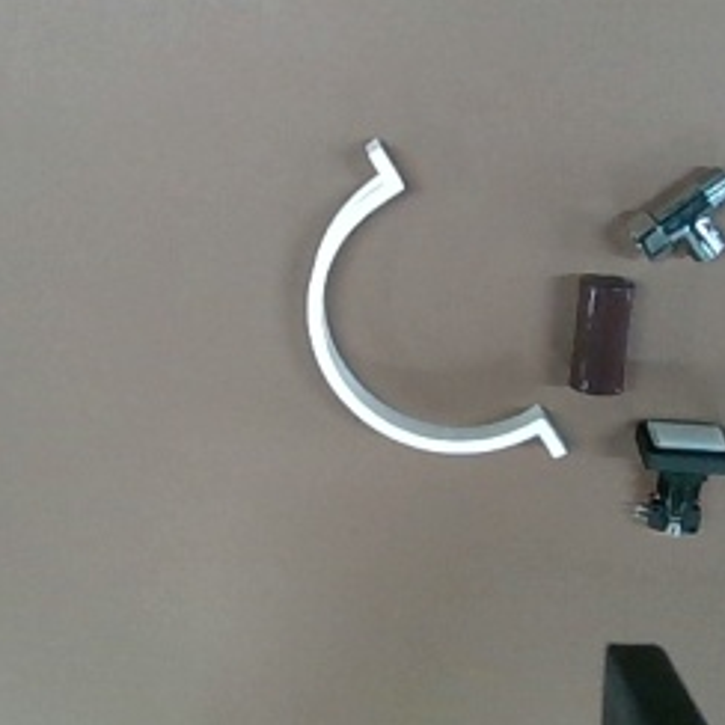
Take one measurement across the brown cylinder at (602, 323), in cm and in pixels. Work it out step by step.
True size ~ 6.4 cm
Endpoints: (595, 394), (608, 276)
Size in pixels = sqrt((608 - 595)**2 + (394 - 276)**2) = 119 px
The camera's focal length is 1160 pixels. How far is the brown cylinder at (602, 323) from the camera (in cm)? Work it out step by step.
Distance from the camera = focal length * true size / size in pixels = 1160 * 6.4 / 119 = 62.4 cm
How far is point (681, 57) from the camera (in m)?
0.599
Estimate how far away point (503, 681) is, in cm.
69.2
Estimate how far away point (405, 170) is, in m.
0.621
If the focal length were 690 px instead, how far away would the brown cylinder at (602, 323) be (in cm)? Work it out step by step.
Distance from the camera = focal length * true size / size in pixels = 690 * 6.4 / 119 = 37.1 cm
